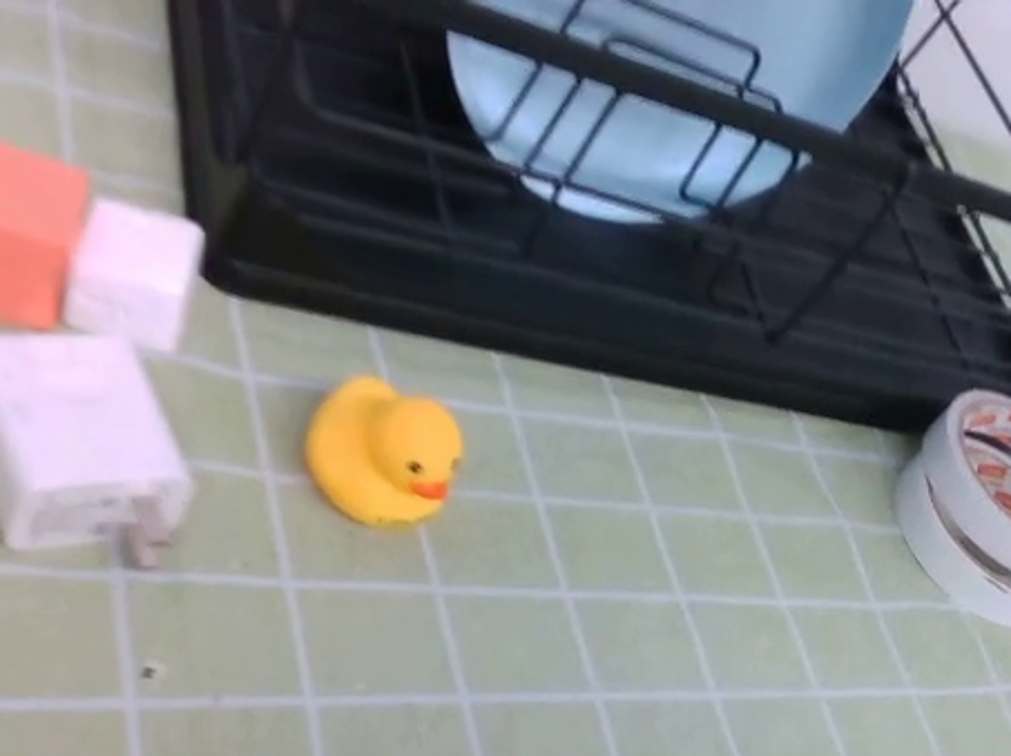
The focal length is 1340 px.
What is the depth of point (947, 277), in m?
0.70
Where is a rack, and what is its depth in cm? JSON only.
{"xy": [875, 273], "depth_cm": 65.7}
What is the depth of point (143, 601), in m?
0.37
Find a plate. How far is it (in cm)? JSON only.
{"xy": [652, 161], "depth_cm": 54.9}
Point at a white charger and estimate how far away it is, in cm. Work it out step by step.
Location: (88, 467)
Edges: (92, 337), (92, 540)
Size in pixels = 540 - 337 = 203 px
Real size ~ 5.8 cm
Depth = focal length * real size / size in pixels = 1340 * 5.8 / 203 = 38.3 cm
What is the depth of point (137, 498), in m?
0.37
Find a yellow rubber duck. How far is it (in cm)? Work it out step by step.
Location: (380, 451)
Edges: (311, 427), (448, 481)
Size in pixels = sqrt((448 - 311)**2 + (481 - 427)**2) = 147 px
Real size ~ 4.8 cm
Depth = focal length * real size / size in pixels = 1340 * 4.8 / 147 = 43.8 cm
